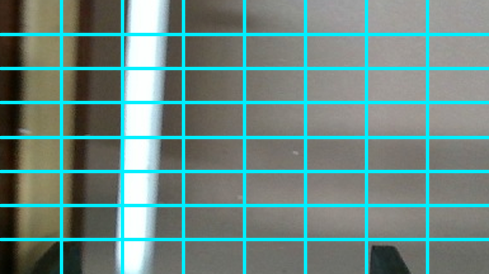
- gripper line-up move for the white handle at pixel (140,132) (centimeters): left: 2; up: 5
